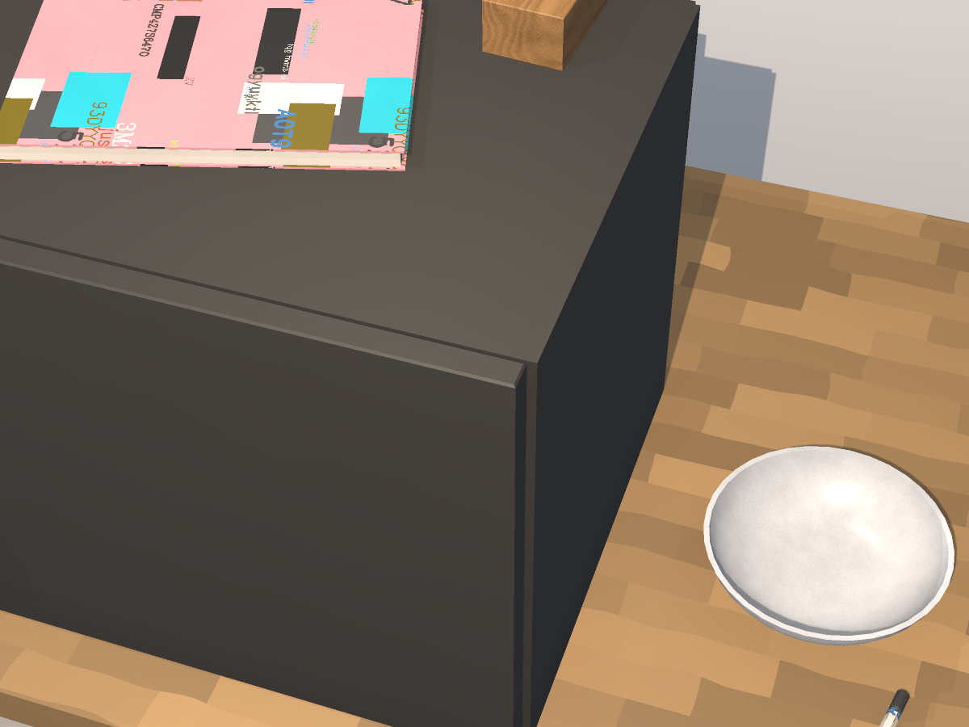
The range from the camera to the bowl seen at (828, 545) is 95.4 centimetres.
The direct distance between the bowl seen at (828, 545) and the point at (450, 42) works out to 35.2 centimetres.
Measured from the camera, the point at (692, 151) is 159.3 centimetres away.
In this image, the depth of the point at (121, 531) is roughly 83.4 centimetres.
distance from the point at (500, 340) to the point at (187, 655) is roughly 31.0 centimetres
